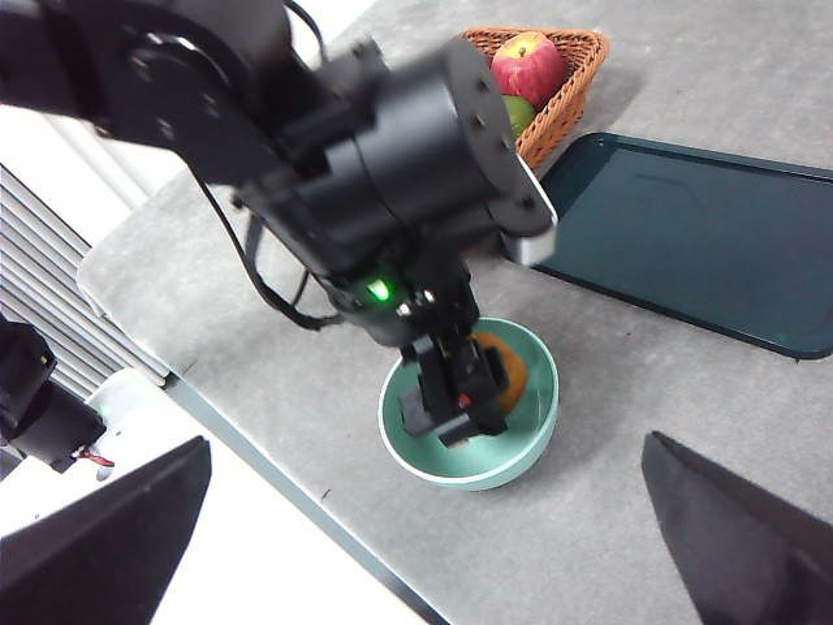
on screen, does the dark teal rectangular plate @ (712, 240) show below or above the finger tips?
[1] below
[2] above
2

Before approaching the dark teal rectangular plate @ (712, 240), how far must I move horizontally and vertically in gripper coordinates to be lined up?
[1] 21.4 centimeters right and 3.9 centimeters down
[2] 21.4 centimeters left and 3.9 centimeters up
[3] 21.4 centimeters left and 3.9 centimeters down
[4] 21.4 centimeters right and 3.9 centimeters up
1

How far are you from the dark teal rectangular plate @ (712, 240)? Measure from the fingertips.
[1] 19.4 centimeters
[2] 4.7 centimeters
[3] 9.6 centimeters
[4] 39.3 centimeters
4

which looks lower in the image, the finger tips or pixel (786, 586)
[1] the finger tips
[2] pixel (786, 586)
2

